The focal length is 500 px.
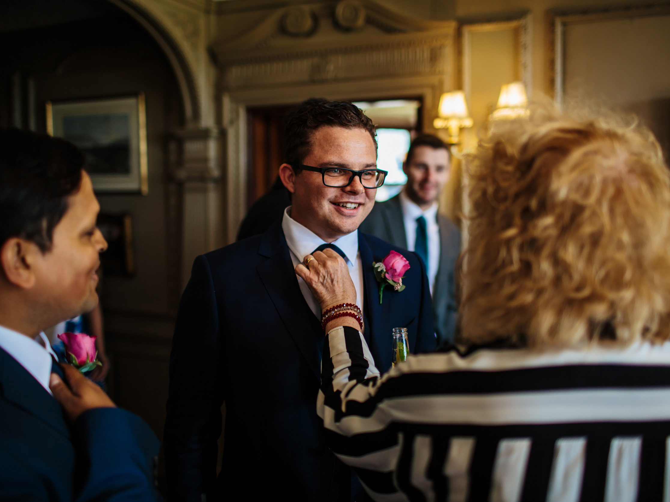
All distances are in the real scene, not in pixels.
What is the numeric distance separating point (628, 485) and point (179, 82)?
453 cm

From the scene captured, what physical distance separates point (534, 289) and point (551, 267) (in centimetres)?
4

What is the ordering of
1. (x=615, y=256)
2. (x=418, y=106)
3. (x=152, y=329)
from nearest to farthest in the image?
(x=615, y=256)
(x=418, y=106)
(x=152, y=329)

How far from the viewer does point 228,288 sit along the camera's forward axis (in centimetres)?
140

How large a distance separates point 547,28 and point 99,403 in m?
3.87

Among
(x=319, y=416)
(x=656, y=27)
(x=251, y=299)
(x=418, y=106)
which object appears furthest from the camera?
(x=418, y=106)

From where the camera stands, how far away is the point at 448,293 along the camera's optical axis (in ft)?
10.6

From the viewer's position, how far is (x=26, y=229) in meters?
0.84

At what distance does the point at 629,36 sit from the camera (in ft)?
11.4

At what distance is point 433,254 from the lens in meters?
3.31

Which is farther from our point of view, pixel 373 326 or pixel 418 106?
pixel 418 106

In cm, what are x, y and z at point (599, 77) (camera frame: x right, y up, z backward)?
(189, 124, -354)

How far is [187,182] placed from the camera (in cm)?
459

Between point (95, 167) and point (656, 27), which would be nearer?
point (656, 27)

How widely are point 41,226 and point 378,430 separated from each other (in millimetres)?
680

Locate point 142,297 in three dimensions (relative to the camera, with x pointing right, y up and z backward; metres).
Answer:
(-1.87, -0.45, -4.95)

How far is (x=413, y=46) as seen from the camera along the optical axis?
3906mm

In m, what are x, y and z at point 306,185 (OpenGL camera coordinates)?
(-0.08, 0.20, -1.49)

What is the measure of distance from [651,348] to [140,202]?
188 inches

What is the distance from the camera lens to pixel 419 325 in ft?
5.36

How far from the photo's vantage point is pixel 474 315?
865 millimetres

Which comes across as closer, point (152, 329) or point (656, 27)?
point (656, 27)

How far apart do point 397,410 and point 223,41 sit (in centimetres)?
433
